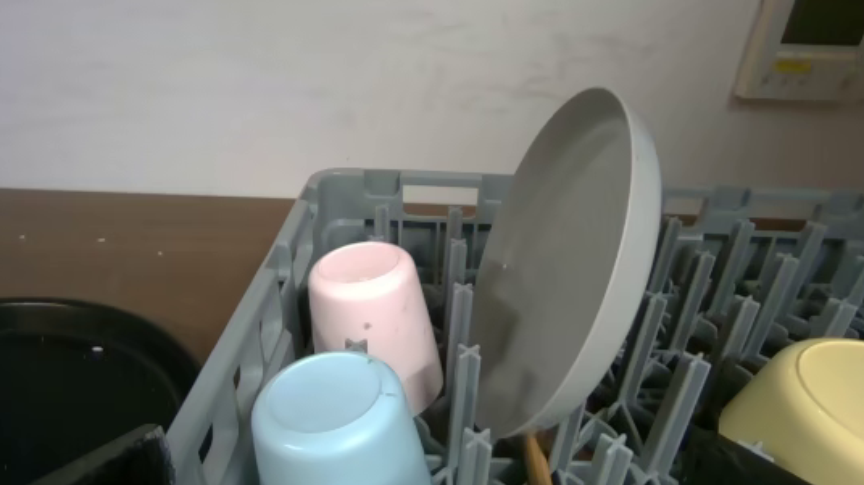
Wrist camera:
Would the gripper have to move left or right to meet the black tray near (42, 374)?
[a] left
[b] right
[a]
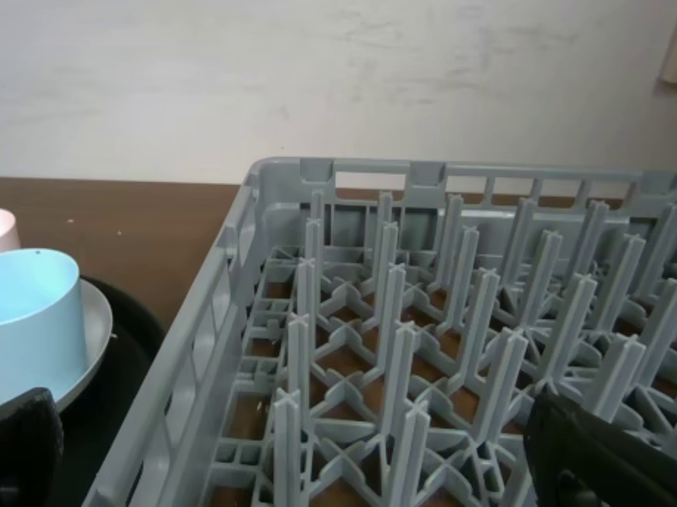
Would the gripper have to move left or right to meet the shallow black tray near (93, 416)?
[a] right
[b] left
[b]
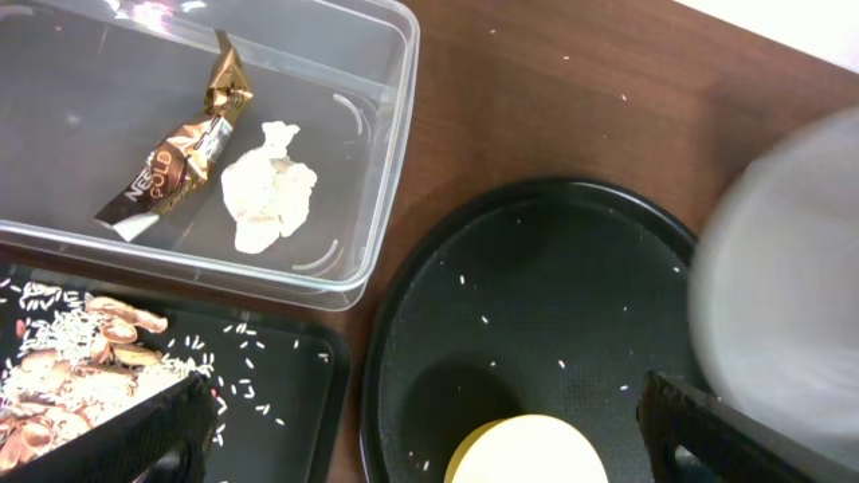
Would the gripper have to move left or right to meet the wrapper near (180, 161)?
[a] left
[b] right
[a]
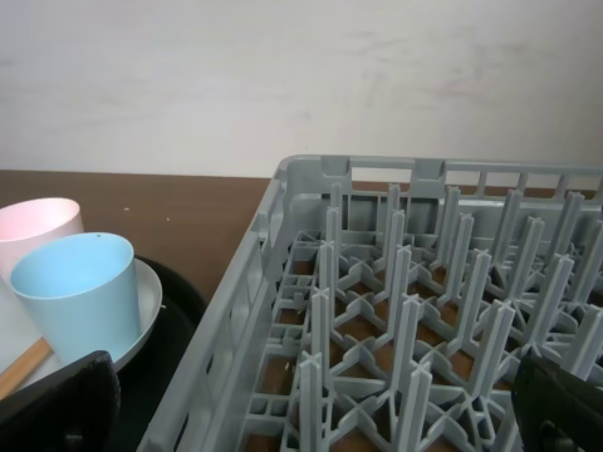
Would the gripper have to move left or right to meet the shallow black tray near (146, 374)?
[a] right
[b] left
[b]
